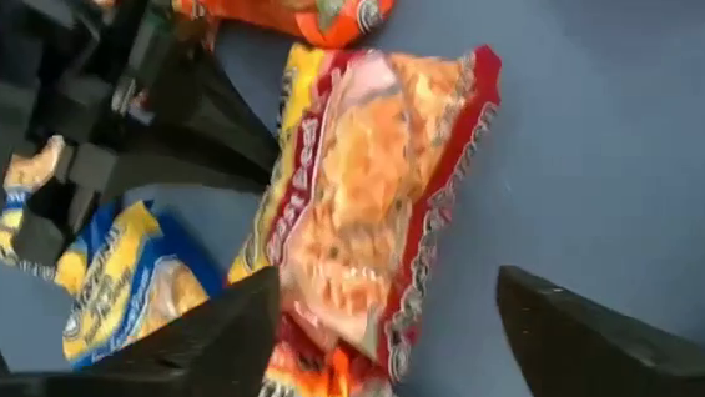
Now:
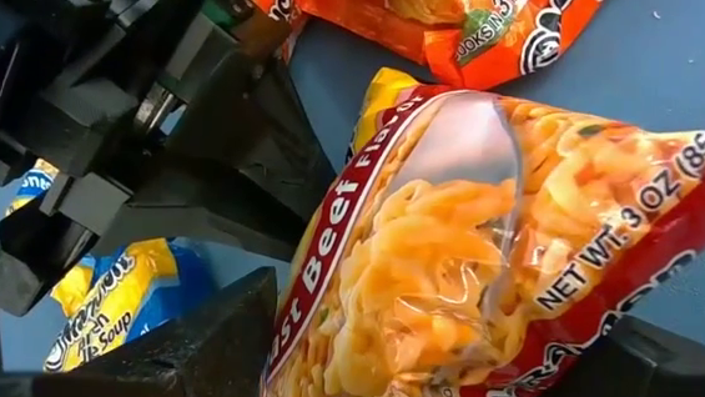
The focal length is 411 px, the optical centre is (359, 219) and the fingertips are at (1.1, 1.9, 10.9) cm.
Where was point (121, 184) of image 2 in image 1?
[110, 148]
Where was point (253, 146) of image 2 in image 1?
[203, 106]
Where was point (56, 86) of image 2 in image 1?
[63, 82]
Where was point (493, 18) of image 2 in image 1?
out of view
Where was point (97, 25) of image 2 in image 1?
[81, 39]
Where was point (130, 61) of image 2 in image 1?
[106, 61]
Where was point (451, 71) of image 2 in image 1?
[319, 37]
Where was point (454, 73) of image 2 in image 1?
[321, 38]
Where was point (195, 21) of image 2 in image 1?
[141, 27]
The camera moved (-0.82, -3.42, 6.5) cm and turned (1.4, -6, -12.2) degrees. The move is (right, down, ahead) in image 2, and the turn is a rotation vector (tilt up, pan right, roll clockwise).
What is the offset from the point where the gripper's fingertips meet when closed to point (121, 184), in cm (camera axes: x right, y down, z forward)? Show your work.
Match in image 1: (110, 148)
Lens distortion: small
With the camera's turn undone = (110, 148) rotated by (-1.4, 6, 12.2) degrees = (184, 118)
Disparity in y = 118 - 184 = -66 px
Pixels from centre = 118 - 219 = -101 px
Depth = (focal length * move down - pixels from centre * move ahead) / disparity = (411 * (-3.42) - (-101) * 6.5) / (-66) = (-1405.62 - (-656.5)) / (-66) = -749.12 / (-66) = 11.4 cm
Right of the camera = (x - centre x) * depth / focal length = (121 - 359) * 11.4 / 411 = -6.6 cm
Down from the camera = (y - centre y) * depth / focal length = (184 - 219) * 11.4 / 411 = -1.0 cm
From the fingertips = (right, down, depth) - fingertips = (-6.6, -1.0, 11.4) - (1.1, 1.9, 10.9) = (-7.7, -2.9, 0.5) cm
If I closed now, would that point be between the fingertips? no
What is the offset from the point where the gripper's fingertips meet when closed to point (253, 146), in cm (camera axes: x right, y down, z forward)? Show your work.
Match in image 1: (203, 106)
Lens distortion: small
With the camera's turn undone = (203, 106) rotated by (-1.4, 6, 12.2) degrees = (276, 95)
Disparity in y = 95 - 146 = -51 px
Pixels from centre = 95 - 219 = -124 px
Depth = (focal length * move down - pixels from centre * move ahead) / disparity = (411 * (-3.42) - (-124) * 6.5) / (-51) = (-1405.62 - (-806)) / (-51) = -599.62 / (-51) = 11.8 cm
Right of the camera = (x - centre x) * depth / focal length = (253 - 359) * 11.8 / 411 = -3.0 cm
Down from the camera = (y - centre y) * depth / focal length = (146 - 219) * 11.8 / 411 = -2.1 cm
From the fingertips = (right, down, depth) - fingertips = (-3.0, -2.1, 11.8) - (1.1, 1.9, 10.9) = (-4.1, -4.0, 0.9) cm
If I closed now, would that point be between the fingertips? no
